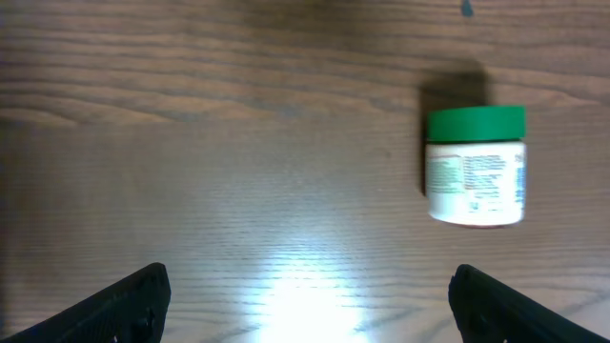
- The green lid: how wide?
- Something like 2.2 cm.
- I need the width of the green ribbed-cap Knorr jar at (x=475, y=147).
- I'd estimate 6.6 cm.
- Measure longest side of the green lid.
- About 6.6 cm, I think.
- In this picture, how far from the camera is the green lid?
- 20.1 cm from the camera.
- Tell me the distance between the camera and the green ribbed-cap Knorr jar at (x=475, y=147).
- Depth: 20.3 cm.
